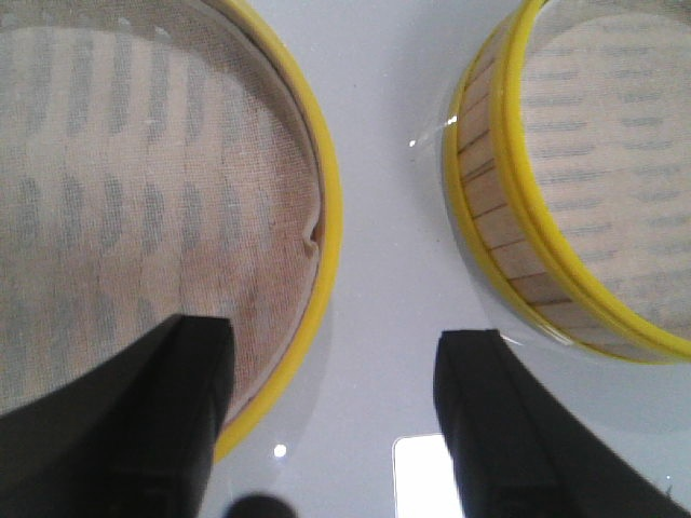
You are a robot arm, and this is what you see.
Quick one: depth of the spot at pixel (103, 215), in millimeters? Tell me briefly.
238 mm from the camera.

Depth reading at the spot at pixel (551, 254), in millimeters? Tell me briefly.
Roughly 231 mm from the viewpoint.

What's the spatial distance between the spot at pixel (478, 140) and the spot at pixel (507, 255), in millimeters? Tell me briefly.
Around 58 mm, point to point.

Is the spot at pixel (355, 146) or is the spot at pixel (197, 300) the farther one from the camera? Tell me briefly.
The spot at pixel (355, 146), I'd say.

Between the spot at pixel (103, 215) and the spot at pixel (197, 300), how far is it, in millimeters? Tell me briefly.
Approximately 57 mm.

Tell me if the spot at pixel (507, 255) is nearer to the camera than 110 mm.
nope

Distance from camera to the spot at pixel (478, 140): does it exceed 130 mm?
yep

